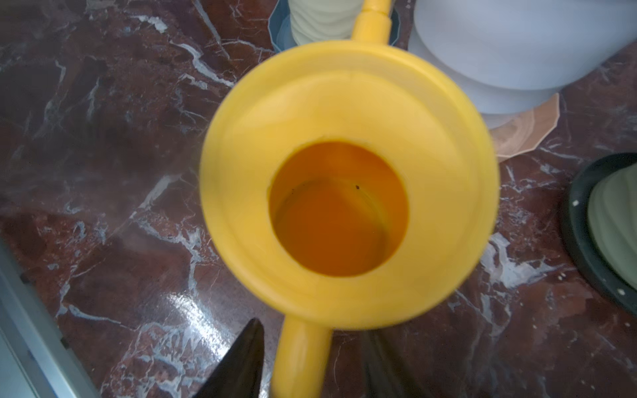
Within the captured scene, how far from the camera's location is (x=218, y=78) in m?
0.240

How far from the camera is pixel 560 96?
0.719 ft

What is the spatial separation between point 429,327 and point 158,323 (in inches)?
7.81

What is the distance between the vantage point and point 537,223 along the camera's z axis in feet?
0.596

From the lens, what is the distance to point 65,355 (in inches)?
6.35

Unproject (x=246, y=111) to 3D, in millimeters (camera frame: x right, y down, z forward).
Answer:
(-21, -26, 72)

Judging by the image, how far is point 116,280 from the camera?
0.580 feet

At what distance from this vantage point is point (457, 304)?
0.541 ft

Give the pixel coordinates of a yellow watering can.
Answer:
[347,172]

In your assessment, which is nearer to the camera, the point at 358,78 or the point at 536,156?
the point at 358,78

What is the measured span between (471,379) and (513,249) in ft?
0.314

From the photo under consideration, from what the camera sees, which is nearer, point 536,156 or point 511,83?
point 511,83

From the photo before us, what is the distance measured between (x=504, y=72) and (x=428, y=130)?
10.5cm

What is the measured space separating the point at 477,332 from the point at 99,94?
0.402m

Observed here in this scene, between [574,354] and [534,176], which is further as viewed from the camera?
[534,176]

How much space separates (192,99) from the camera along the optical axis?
0.232 m

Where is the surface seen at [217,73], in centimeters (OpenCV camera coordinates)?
(-10.1, -12.8, 24.2)

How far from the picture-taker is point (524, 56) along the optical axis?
0.116 metres
